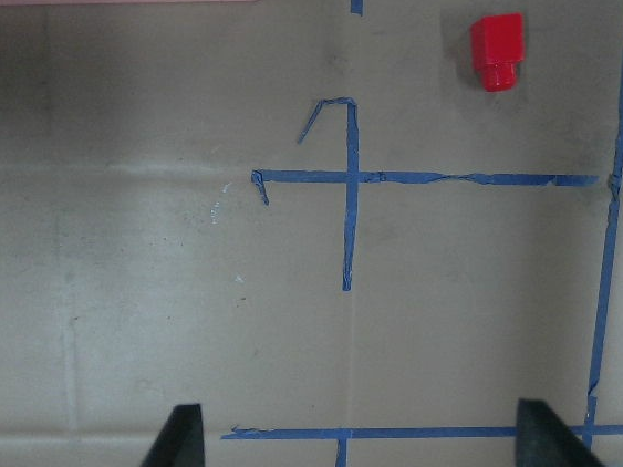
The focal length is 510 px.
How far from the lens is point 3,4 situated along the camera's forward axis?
398 mm

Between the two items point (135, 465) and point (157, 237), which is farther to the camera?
point (135, 465)

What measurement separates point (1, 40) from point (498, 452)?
1.886ft

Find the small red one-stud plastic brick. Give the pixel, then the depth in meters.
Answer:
(496, 51), 0.400 meters

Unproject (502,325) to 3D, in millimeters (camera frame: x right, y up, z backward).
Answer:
(178, -86, -473)

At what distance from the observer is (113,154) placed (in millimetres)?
435

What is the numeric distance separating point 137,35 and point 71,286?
0.727 ft

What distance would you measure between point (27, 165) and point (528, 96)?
43.3cm

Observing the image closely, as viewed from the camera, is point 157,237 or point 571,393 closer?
point 157,237

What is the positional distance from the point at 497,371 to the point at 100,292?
0.371 m

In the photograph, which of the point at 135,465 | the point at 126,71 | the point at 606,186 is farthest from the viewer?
the point at 135,465

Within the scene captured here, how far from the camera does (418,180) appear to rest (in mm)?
447

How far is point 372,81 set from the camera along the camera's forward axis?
43.2 cm

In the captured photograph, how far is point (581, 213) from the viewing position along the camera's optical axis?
0.457m

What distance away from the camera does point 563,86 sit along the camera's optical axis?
438mm

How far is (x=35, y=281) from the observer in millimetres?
452

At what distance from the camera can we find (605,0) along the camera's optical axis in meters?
0.426

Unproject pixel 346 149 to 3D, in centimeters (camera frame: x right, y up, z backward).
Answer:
(3.1, 7.2, -44.1)
